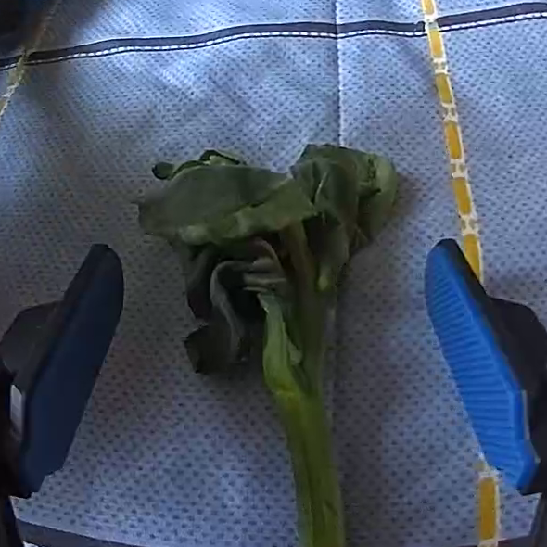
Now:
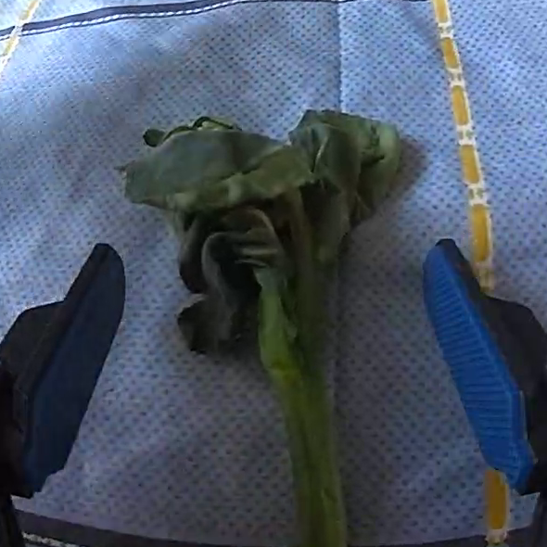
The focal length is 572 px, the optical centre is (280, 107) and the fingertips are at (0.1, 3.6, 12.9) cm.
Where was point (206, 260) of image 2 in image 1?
[214, 288]
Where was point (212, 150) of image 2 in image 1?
[222, 185]
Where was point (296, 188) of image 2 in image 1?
[299, 221]
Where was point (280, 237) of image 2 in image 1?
[284, 267]
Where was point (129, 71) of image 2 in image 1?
[135, 103]
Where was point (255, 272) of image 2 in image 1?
[261, 299]
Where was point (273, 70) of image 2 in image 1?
[274, 105]
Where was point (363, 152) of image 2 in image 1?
[361, 185]
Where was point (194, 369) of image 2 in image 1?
[200, 390]
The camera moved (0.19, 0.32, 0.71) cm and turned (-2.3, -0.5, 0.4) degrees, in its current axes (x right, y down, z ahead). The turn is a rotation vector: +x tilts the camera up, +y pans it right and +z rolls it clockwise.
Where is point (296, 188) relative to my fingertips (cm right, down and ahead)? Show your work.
Same point in image 1: (299, 221)
Lens distortion: small
Without the rotation = (299, 221) rotated by (2.3, 0.5, -0.4) degrees = (305, 197)
Parallax in x = 305 - 296 = 9 px, too small to triangulate
Estimated depth ~ 11.7 cm
Right of the camera = (x - centre x) * depth / focal length = (296 - 280) * 11.7 / 572 = 0.3 cm
Down from the camera = (y - centre y) * depth / focal length = (188 - 107) * 11.7 / 572 = 1.7 cm
From the fingertips = (right, down, depth) - fingertips = (0.3, 1.7, 11.7) - (0.1, 3.6, 12.9) = (0.2, -1.9, -1.2) cm
Between the fingers? no
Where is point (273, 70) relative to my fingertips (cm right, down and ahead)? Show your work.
Same point in image 1: (274, 105)
Lens distortion: small
Without the rotation = (274, 105) rotated by (2.3, 0.5, -0.4) degrees = (279, 82)
Parallax in y = 82 - 70 = 12 px
Pixels from centre = 82 - 107 = -25 px
Depth = (focal length * move down - pixels from centre * move ahead) / parallax = (572 * 0.32 - (-25) * 0.71) / 12 = (183.04 - (-17.75)) / 12 = 200.79 / 12 = 16.7 cm
Right of the camera = (x - centre x) * depth / focal length = (273 - 280) * 16.7 / 572 = -0.2 cm
Down from the camera = (y - centre y) * depth / focal length = (70 - 107) * 16.7 / 572 = -1.1 cm
From the fingertips = (right, down, depth) - fingertips = (-0.2, -1.1, 16.7) - (0.1, 3.6, 12.9) = (-0.3, -4.7, 3.8) cm
Between the fingers? no
